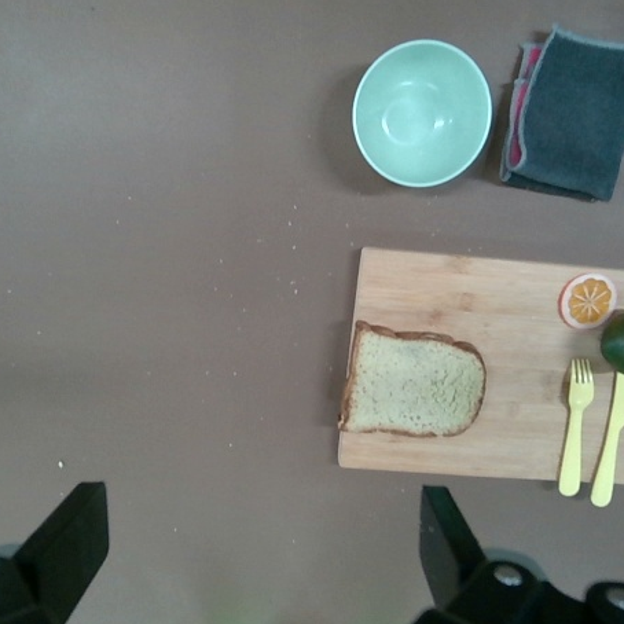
In camera coordinates, the blue bowl located at <421, 103> has a depth of 487 millimeters.
In camera coordinates, the wooden cutting board has a depth of 535 millimeters.
In camera coordinates, the bread has a depth of 536 millimeters.
For the blue bowl located at <421, 103>, the width is 118 millimeters.
Measured in 3D, the distance from the bread located at <415, 384> to the blue bowl located at <421, 103> is 269 millimeters.
